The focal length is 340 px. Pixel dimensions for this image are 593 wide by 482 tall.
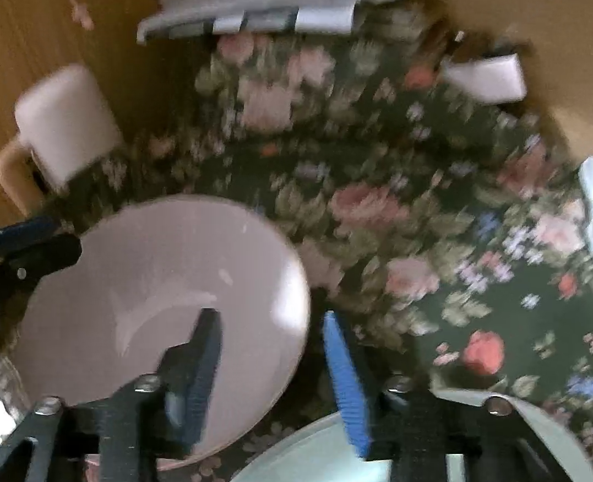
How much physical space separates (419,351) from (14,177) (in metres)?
0.319

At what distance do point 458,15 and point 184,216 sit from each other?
0.296 metres

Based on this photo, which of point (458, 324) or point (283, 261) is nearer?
point (283, 261)

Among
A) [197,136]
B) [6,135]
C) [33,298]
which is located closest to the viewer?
[33,298]

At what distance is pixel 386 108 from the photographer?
22.8cm

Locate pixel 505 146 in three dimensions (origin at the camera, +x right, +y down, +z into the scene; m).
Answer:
(0.161, -0.071, 0.219)

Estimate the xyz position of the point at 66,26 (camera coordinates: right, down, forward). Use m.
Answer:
(-0.207, -0.199, 0.213)

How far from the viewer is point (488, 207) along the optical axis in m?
0.226

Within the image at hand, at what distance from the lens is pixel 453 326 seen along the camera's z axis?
175mm

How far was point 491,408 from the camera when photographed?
6.8 centimetres

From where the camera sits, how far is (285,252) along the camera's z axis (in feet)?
0.506

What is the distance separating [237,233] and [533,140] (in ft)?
0.760

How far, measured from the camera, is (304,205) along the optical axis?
0.837 feet

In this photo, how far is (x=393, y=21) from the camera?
0.667 feet

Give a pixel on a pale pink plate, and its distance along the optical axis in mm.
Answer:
(165, 291), 204 mm

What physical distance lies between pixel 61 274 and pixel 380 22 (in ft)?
0.890

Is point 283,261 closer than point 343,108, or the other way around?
point 283,261

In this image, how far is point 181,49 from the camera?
325mm
